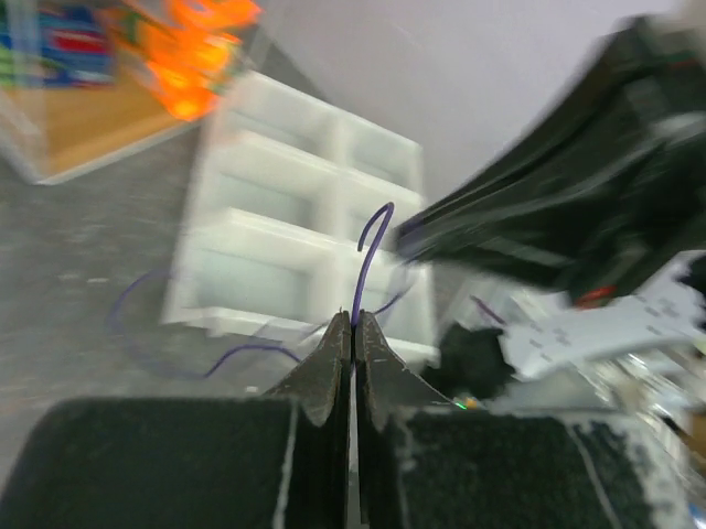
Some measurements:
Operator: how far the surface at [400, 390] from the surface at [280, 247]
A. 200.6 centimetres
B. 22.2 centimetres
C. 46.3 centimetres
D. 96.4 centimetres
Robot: C
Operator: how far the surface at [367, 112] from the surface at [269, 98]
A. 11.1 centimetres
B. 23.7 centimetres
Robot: B
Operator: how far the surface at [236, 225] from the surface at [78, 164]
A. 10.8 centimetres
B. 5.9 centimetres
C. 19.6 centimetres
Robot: C
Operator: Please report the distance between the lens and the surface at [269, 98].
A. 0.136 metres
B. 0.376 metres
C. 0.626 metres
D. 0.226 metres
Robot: C
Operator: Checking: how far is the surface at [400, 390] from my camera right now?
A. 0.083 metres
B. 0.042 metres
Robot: A
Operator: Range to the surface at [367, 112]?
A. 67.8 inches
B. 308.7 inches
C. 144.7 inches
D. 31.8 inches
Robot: D
